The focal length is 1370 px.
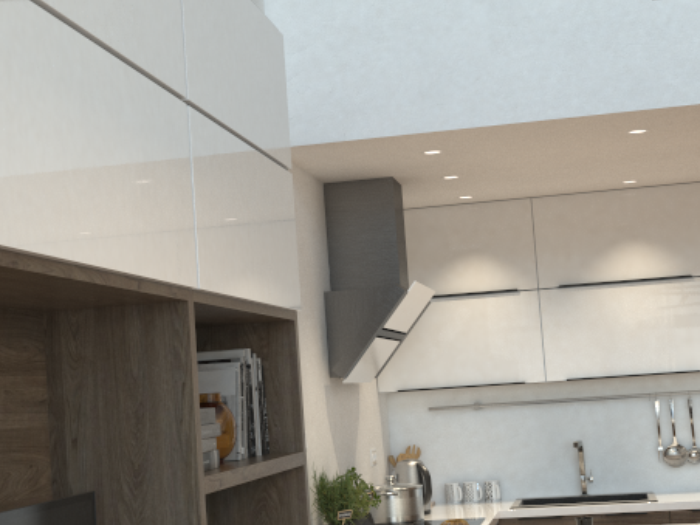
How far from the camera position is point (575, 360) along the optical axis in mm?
6965

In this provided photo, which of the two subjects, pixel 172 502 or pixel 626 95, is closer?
pixel 172 502

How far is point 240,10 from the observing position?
3.36 meters

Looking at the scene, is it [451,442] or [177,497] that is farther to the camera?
[451,442]

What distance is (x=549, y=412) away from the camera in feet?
23.9

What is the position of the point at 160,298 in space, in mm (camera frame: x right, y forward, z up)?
(-369, 2658, -69)

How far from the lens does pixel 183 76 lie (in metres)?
2.81

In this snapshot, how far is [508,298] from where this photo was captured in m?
7.05

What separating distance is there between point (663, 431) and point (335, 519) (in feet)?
8.62

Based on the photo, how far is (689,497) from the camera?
6699 millimetres

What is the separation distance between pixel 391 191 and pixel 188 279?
3.40 metres

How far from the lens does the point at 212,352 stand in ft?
11.7

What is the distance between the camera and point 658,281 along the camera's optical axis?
273 inches

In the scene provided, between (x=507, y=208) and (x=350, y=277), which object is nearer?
(x=350, y=277)

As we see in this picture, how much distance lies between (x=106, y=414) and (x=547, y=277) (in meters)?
4.50

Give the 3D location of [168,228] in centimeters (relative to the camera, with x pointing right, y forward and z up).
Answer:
(-35, 262, 6)

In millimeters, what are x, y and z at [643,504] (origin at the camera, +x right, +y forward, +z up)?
(1396, 6580, -1152)

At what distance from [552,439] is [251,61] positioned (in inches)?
169

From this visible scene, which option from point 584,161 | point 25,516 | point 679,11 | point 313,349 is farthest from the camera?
point 584,161

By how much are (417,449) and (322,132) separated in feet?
8.87

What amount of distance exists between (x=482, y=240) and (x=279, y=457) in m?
3.80

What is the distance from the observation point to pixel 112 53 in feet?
7.94

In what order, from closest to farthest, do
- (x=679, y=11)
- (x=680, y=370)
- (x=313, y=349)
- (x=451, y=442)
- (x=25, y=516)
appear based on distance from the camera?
(x=25, y=516) → (x=679, y=11) → (x=313, y=349) → (x=680, y=370) → (x=451, y=442)
